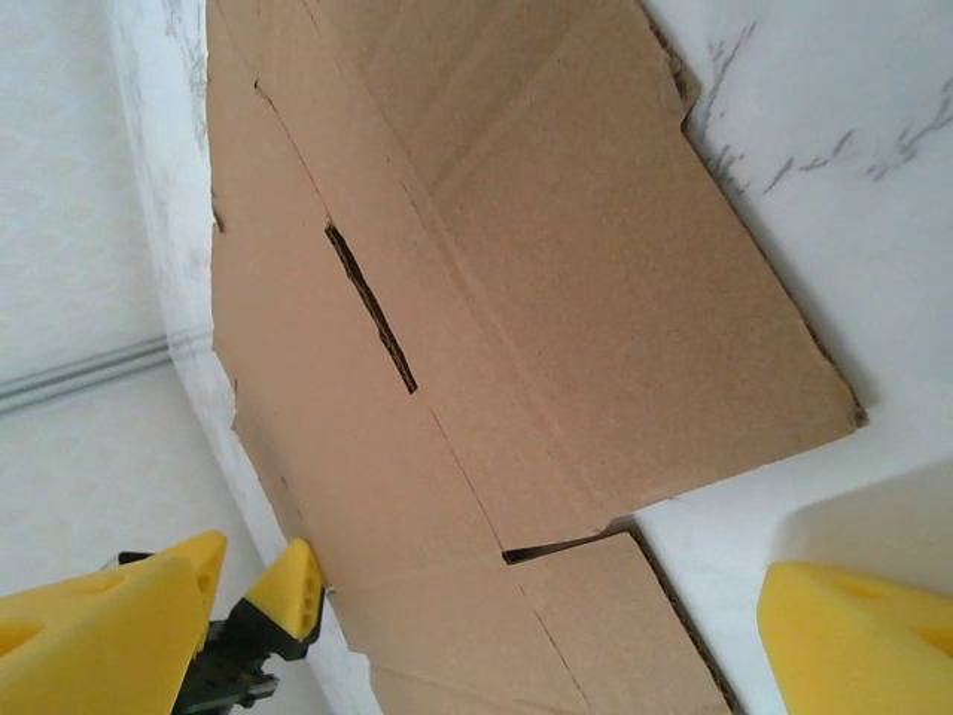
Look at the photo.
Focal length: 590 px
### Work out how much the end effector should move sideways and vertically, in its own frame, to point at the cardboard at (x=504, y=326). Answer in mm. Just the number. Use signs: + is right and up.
5, 23

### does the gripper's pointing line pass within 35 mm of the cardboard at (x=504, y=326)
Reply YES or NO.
YES

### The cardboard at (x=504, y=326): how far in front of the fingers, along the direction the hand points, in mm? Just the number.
55

